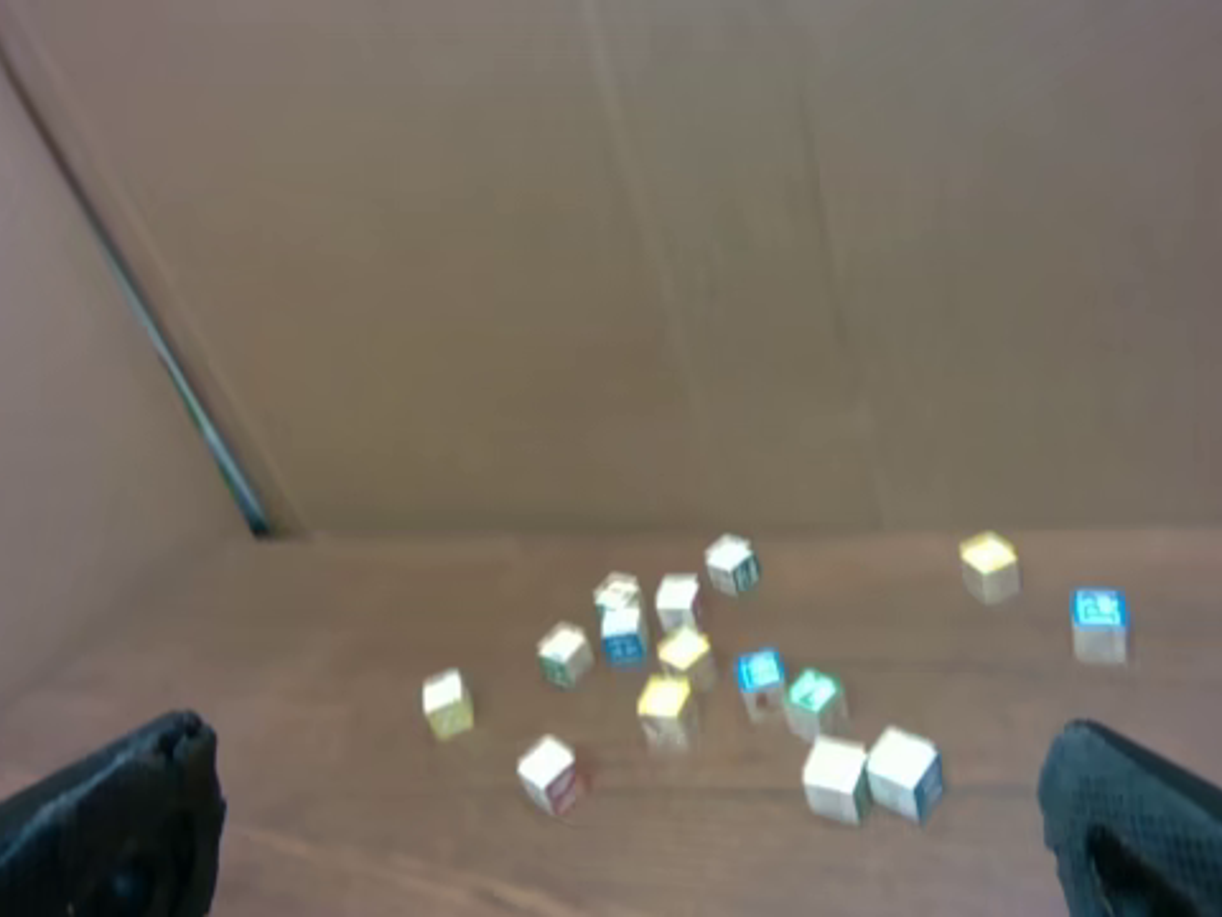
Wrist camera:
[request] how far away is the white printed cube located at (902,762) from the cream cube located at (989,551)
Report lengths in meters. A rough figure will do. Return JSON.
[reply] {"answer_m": 0.20}
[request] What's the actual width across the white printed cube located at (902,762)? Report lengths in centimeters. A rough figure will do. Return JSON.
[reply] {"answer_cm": 4}
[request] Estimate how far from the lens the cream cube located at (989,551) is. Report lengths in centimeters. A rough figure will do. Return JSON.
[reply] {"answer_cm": 60}
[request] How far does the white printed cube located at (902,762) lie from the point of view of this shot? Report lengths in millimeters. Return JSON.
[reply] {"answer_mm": 467}
